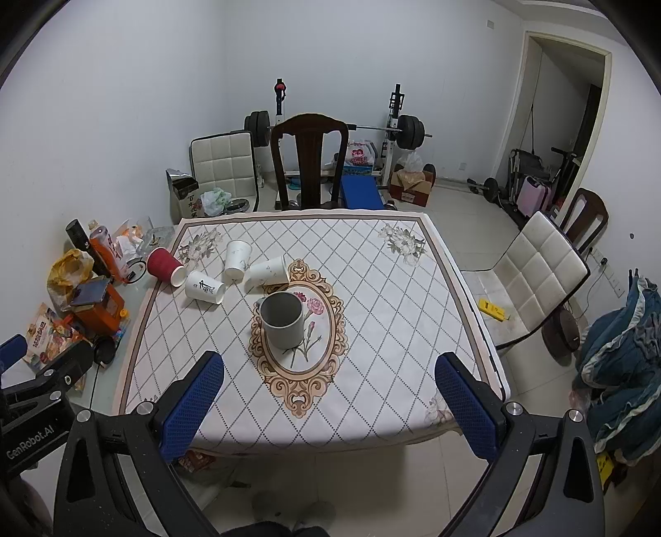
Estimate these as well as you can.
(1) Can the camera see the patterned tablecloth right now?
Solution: yes
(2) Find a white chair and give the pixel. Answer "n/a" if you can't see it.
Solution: (533, 281)
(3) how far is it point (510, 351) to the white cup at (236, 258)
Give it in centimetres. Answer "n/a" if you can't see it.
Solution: around 158.6 centimetres
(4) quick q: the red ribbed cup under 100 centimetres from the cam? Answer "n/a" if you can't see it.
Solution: yes
